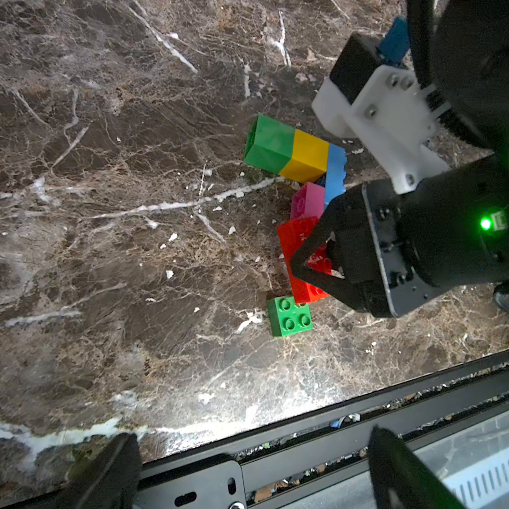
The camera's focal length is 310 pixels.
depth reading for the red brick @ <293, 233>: 24.6 cm
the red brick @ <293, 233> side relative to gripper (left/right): right
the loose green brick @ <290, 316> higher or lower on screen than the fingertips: higher
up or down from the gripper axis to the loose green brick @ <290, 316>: down
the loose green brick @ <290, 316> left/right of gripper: right
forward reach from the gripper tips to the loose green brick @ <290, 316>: 16.2 cm
